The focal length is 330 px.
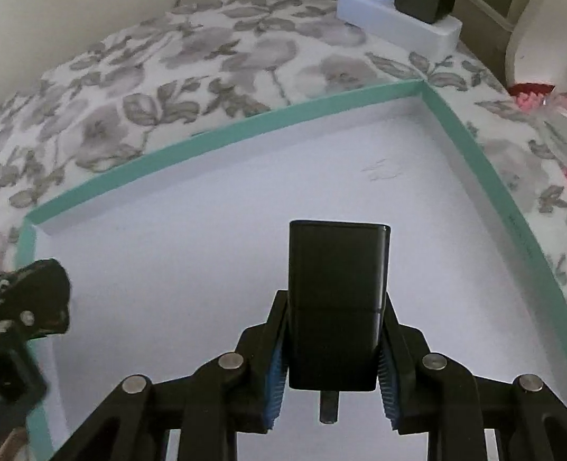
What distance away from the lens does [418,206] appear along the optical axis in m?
0.169

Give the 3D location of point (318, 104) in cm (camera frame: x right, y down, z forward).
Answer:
(1.9, -7.3, 17.8)

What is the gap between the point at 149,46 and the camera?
29.3 centimetres

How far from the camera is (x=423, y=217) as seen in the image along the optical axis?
0.166 meters

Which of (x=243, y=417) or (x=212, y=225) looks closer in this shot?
(x=243, y=417)

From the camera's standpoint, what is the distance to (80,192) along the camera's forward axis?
18.0 centimetres

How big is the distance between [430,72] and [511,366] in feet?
0.724

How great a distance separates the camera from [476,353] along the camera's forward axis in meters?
0.131

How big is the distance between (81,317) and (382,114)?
0.232 m

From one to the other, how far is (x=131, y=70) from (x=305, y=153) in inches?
8.72

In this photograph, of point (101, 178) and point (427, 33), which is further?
point (427, 33)

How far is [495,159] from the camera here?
0.177 metres

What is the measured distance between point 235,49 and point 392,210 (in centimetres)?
20.5

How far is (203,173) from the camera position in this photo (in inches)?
7.78

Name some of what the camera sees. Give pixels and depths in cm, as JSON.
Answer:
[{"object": "white power strip", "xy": [397, 17], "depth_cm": 21.8}, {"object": "black charger block", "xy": [337, 297], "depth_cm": 8.8}]

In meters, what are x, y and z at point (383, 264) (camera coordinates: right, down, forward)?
(0.028, 0.010, 0.088)

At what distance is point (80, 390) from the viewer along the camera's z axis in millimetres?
152

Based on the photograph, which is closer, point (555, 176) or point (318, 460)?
point (318, 460)
